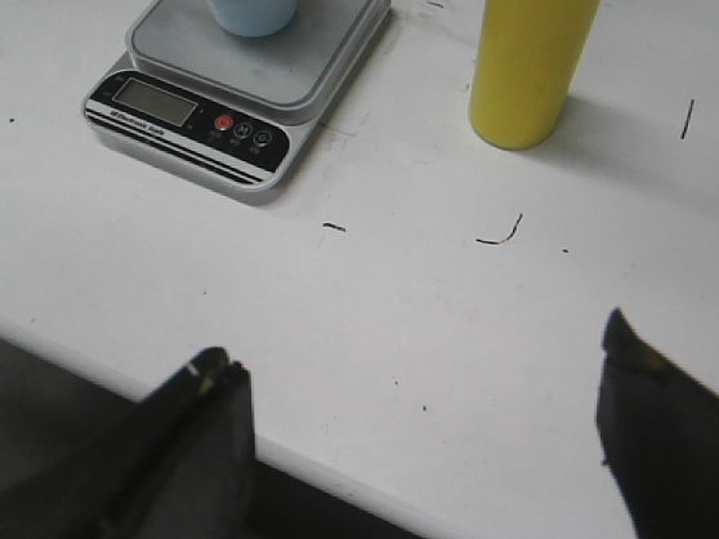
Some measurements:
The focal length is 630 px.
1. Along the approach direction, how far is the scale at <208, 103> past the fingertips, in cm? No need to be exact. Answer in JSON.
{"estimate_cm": 32}
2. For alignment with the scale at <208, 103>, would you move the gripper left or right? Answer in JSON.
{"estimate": "left"}
